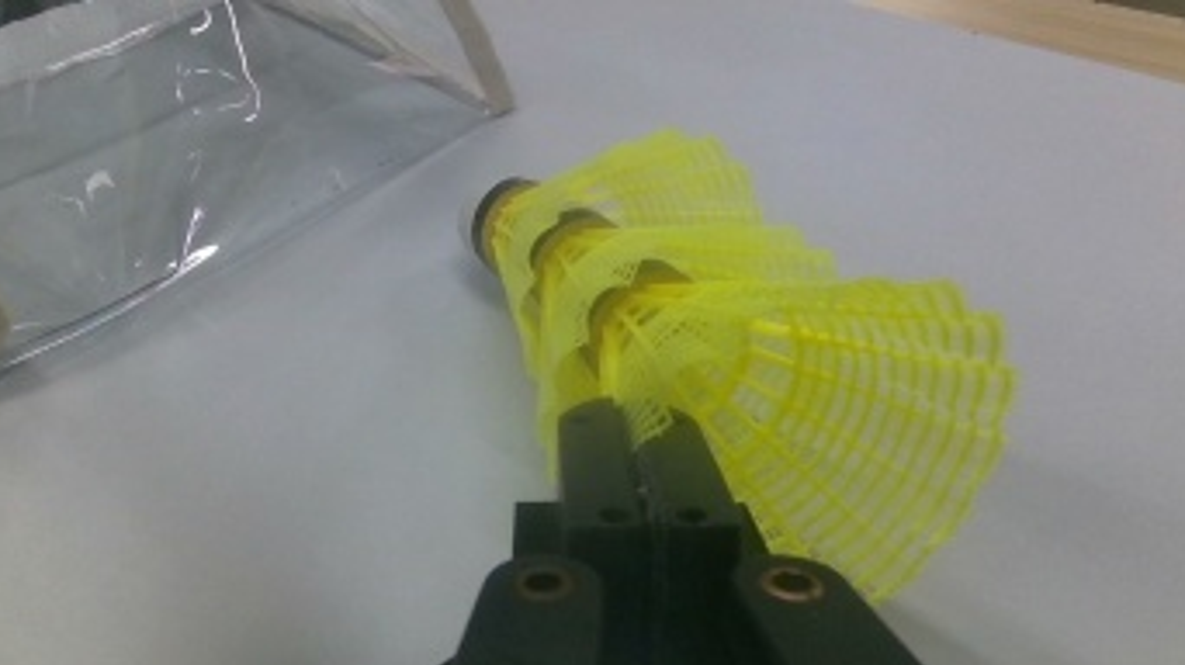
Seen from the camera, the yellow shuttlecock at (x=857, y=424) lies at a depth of 14.6 cm.
